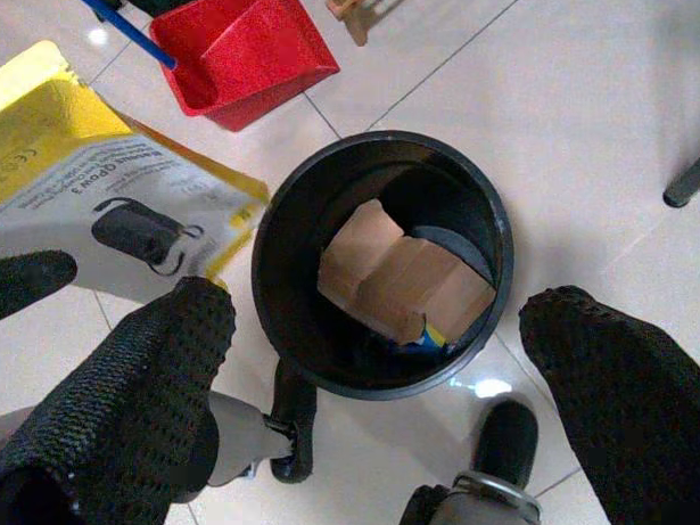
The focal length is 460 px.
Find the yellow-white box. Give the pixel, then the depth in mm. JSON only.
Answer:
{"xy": [96, 202], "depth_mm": 214}

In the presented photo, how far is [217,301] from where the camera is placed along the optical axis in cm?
9.4

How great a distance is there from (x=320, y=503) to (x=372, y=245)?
0.368 m

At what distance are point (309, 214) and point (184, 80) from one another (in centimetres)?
40.3

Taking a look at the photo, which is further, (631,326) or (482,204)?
(482,204)

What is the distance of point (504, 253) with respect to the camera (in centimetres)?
38.8

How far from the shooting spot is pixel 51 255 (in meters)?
0.190

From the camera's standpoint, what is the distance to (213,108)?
2.311 feet

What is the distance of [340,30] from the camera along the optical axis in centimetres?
74.4

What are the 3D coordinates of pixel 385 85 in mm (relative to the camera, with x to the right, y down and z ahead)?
(54, -271, 703)

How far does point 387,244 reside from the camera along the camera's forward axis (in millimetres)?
564

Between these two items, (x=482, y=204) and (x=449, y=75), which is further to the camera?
(x=449, y=75)

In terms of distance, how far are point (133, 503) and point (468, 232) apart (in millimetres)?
569

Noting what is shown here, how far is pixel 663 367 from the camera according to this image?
0.213 ft

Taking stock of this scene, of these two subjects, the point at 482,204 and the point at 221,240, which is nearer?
the point at 221,240

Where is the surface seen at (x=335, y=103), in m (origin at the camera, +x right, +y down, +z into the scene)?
(-0.023, -0.253, 0.729)

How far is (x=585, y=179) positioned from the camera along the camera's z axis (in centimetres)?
58.1

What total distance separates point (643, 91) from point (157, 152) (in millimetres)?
601
